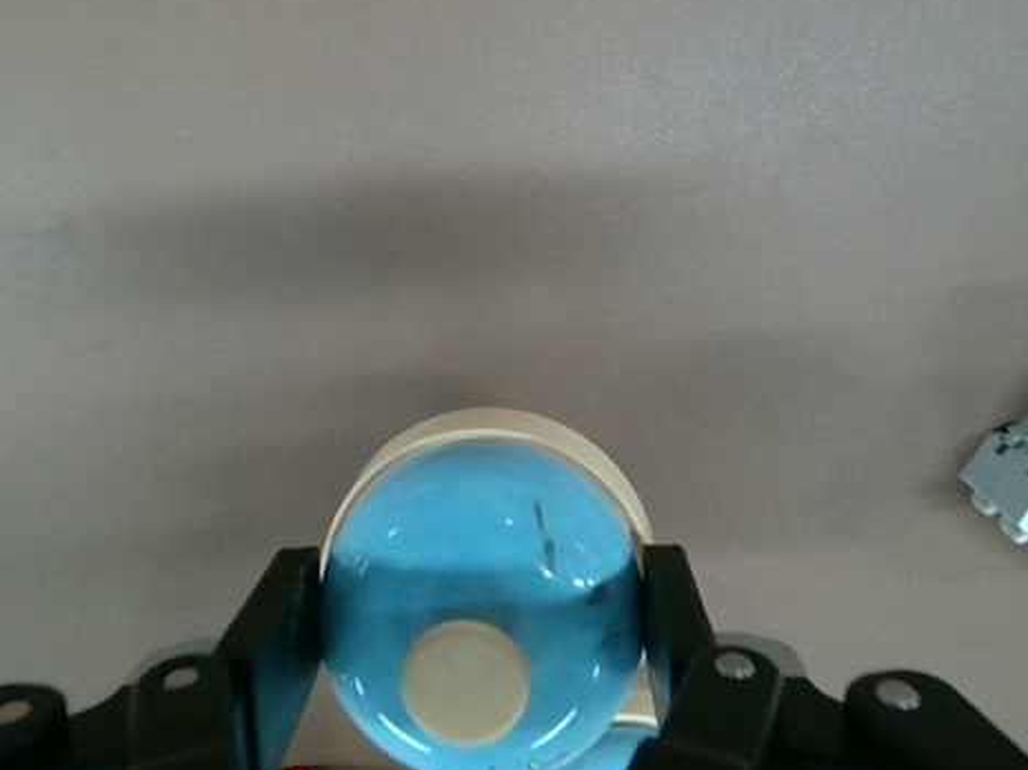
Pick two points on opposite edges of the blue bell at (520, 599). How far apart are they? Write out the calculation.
Physical span ≈ 5.3 cm
Edge pixels: (324, 588), (639, 607)
Span in pixels = √((639 − 324)² + (607 − 588)²) = 316 px
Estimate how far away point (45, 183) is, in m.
0.244
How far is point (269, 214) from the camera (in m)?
0.241
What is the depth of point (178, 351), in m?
0.247
